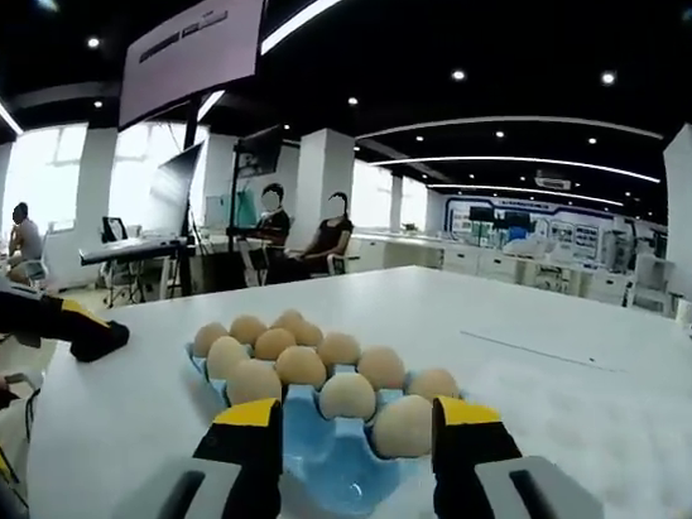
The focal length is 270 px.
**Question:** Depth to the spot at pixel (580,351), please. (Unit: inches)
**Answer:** The camera is 11.5 inches from the spot at pixel (580,351).

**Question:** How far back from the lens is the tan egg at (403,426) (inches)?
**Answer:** It's 5.2 inches away.

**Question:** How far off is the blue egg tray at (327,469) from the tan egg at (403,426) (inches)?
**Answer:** Looks like 2.0 inches.

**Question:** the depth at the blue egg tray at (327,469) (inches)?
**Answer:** About 4.6 inches from the camera.

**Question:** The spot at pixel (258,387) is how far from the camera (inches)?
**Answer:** Roughly 6.3 inches.

